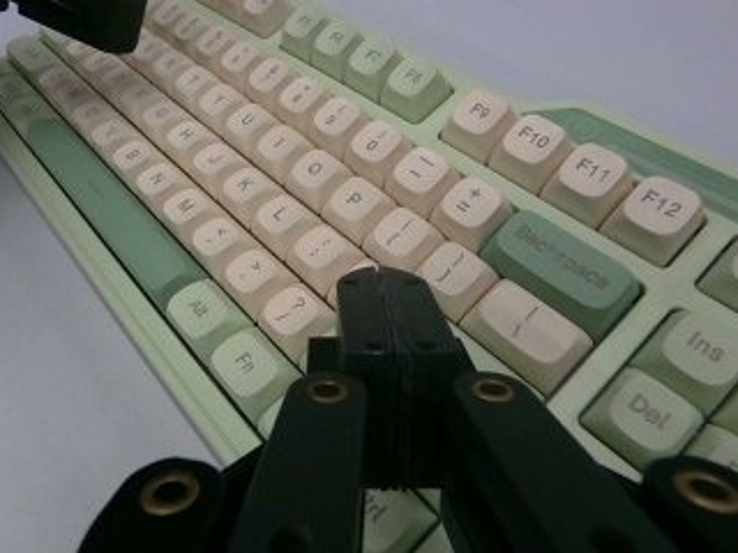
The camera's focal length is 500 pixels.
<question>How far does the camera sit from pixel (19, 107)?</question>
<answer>roughly 207 mm</answer>
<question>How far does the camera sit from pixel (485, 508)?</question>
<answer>roughly 62 mm</answer>
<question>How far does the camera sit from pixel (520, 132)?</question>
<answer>roughly 148 mm</answer>
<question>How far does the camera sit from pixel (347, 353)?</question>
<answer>roughly 76 mm</answer>
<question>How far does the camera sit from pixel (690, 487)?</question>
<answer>roughly 57 mm</answer>
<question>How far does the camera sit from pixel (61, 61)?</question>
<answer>roughly 222 mm</answer>
